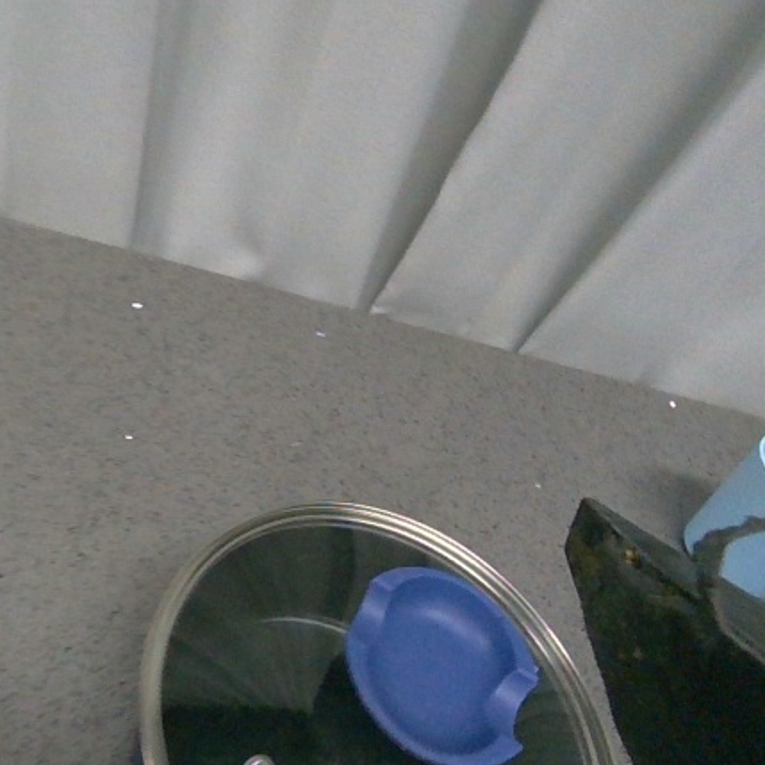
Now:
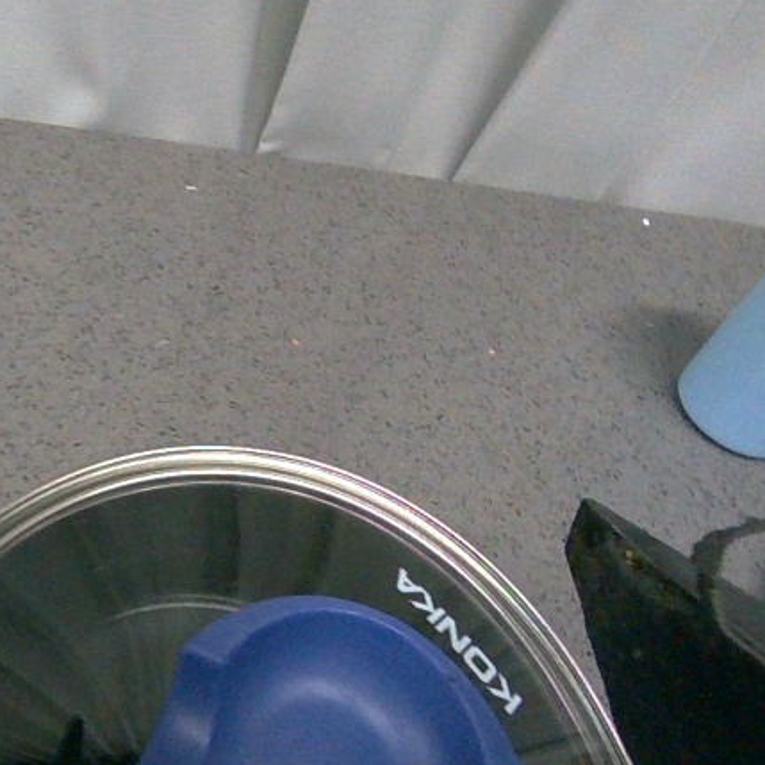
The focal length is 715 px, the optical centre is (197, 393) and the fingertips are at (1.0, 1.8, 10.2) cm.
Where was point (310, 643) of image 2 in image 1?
[429, 592]
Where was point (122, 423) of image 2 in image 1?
[267, 495]
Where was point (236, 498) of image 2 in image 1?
[353, 541]
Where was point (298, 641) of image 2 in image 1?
[423, 590]
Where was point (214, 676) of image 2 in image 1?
[386, 596]
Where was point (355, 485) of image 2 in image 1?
[436, 537]
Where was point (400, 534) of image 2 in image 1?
[468, 574]
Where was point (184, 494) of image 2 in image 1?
[319, 534]
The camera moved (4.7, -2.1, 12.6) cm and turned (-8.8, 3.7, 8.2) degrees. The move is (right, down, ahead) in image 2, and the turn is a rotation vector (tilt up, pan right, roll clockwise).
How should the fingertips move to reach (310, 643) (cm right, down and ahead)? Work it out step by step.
In image 1: (429, 592)
Lens distortion: small
Corrected for the turn = (429, 592) rotated by (8.8, -3.7, -8.2) degrees = (391, 445)
Disparity in y = 445 − 643 = -198 px
Pixels from centre = 445 − 393 = 52 px
Depth = (focal length × move down − pixels from centre × move ahead) / disparity = (715 × (-2.1) − 52 × 12.6) / (-198) = (-1501.5 − 655.2) / (-198) = -2156.7 / (-198) = 10.9 cm
Right of the camera = (x − centre x) × depth / focal length = (310 − 197) × 10.9 / 715 = 1.7 cm
Down from the camera = (y − centre y) × depth / focal length = (643 − 393) × 10.9 / 715 = 3.8 cm
Offset = (right, down, depth) − fingertips = (1.7, 3.8, 10.9) − (1.0, 1.8, 10.2) = (0.7, 2.0, 0.7) cm
If I closed now, would that point be between the fingertips? no
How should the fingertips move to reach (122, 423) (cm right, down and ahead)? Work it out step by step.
In image 1: (267, 495)
Lens distortion: small
Corrected for the turn = (267, 495) rotated by (8.8, -3.7, -8.2) degrees = (226, 377)
Disparity in x = 226 − 122 = 104 px
Pixels from centre = 226 − 197 = 29 px
Depth = (focal length × move right − pixels from centre × move ahead) / disparity = (715 × 4.7 − 29 × 12.6) / 104 = (3360.5 − 365.4) / 104 = 2995.1 / 104 = 28.8 cm
Right of the camera = (x − centre x) × depth / focal length = (122 − 197) × 28.8 / 715 = -3.0 cm
Down from the camera = (y − centre y) × depth / focal length = (423 − 393) × 28.8 / 715 = 1.2 cm
Offset = (right, down, depth) − fingertips = (-3.0, 1.2, 28.8) − (1.0, 1.8, 10.2) = (-4.0, -0.6, 18.6) cm
If I closed now, would that point be between the fingertips? no
